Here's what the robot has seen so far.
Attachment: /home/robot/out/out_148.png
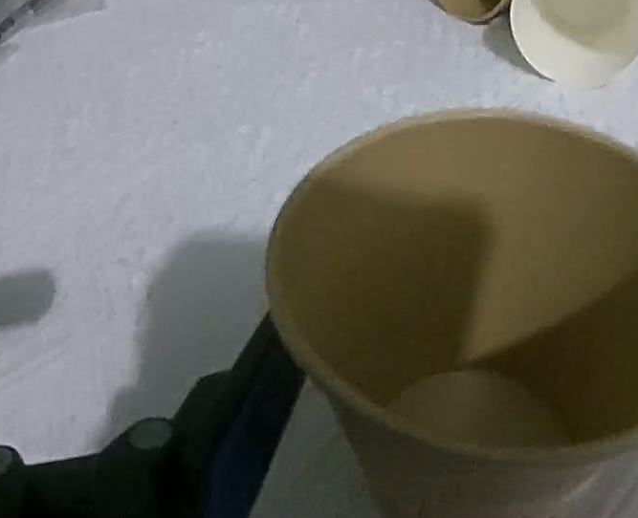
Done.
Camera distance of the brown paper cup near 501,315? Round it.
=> 14cm
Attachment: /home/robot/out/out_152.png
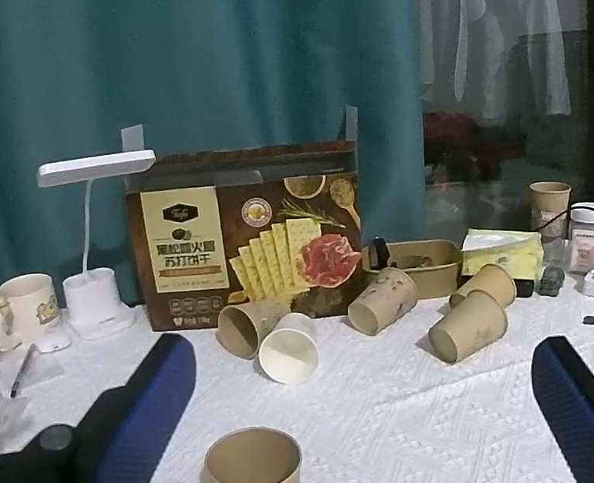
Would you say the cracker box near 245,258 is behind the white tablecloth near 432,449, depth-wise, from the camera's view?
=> Yes
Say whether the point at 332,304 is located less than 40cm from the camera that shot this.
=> No
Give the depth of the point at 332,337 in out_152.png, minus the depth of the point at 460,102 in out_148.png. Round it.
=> 39cm
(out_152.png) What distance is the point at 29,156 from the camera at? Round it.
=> 70cm
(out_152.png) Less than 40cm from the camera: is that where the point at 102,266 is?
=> No
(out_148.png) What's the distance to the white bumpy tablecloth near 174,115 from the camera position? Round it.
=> 27cm
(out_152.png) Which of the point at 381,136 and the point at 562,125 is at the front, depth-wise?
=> The point at 381,136
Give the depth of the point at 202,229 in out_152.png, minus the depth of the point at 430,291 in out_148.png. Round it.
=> 53cm
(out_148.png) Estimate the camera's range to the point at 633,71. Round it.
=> 28cm
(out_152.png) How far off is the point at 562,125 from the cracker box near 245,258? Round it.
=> 113cm
